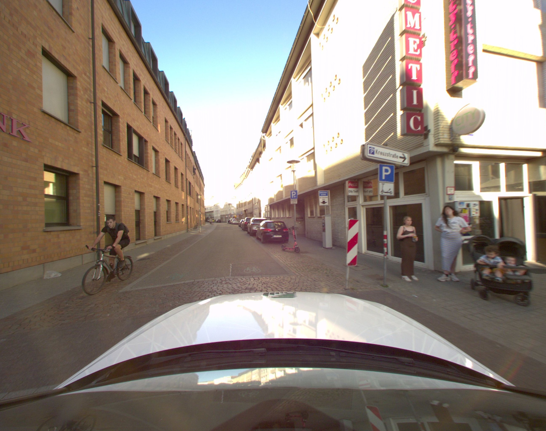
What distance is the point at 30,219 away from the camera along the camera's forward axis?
234 inches

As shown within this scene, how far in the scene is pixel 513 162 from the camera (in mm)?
6117

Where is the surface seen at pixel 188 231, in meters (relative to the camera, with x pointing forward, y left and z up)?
(26.24, 11.38, -2.15)

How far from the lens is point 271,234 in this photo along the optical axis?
12401 millimetres

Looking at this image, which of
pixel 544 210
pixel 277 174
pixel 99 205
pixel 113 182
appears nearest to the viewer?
pixel 544 210

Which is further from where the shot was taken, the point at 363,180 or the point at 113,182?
the point at 113,182

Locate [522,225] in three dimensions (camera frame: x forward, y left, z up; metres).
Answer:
(6.21, -7.45, -0.34)

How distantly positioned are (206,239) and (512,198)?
52.8 feet

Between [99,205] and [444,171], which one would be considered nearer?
[444,171]

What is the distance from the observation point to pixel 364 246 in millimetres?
8428

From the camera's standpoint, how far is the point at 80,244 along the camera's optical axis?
787 cm

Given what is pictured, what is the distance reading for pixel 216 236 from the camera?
18.8 m

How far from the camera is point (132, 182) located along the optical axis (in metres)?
12.2

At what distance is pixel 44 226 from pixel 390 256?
11.3 meters

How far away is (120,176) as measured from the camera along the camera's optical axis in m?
10.9

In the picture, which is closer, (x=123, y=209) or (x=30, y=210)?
(x=30, y=210)

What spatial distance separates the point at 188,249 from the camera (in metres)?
11.4

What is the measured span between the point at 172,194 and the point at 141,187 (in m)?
6.78

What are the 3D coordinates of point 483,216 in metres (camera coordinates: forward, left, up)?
(5.73, -5.81, -0.07)

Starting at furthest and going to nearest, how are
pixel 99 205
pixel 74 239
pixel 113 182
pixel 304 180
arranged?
pixel 304 180 → pixel 113 182 → pixel 99 205 → pixel 74 239

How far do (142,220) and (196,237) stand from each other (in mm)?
5547

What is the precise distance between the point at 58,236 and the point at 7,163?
2560 millimetres

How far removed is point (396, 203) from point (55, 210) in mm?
11989
